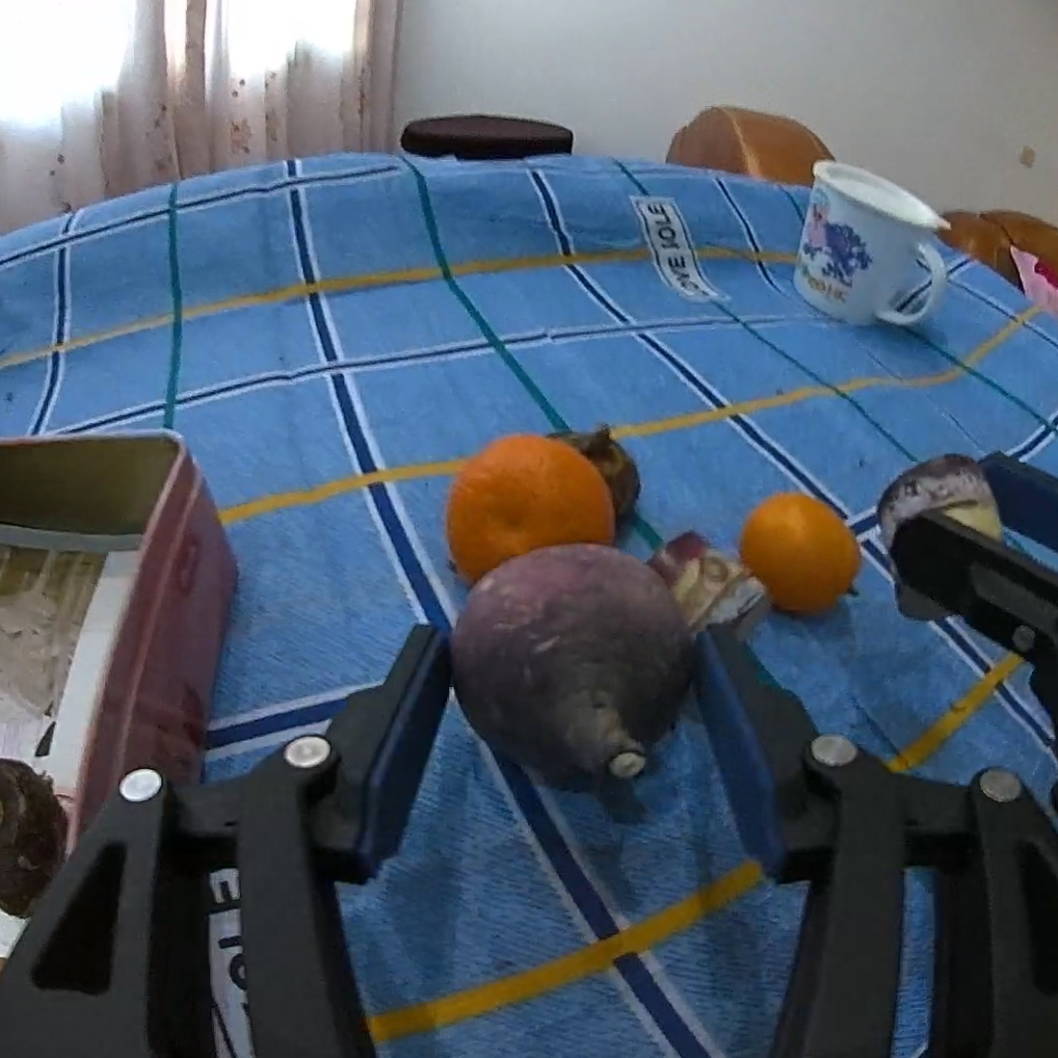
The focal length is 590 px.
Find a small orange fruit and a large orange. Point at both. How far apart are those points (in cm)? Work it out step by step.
Small orange fruit: at (799, 549), depth ≈ 16.2 cm
Large orange: at (526, 492), depth ≈ 14.8 cm
Gap across the image ≈ 7.9 cm
Depth gap = 16.2 - 14.8 = 1.4 cm
Distance = √(gap across the image² + depth gap²) = √(7.9² + 1.4²) = 8.0 cm
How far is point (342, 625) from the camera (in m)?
0.15
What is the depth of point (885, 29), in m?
1.61
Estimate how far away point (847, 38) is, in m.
1.68
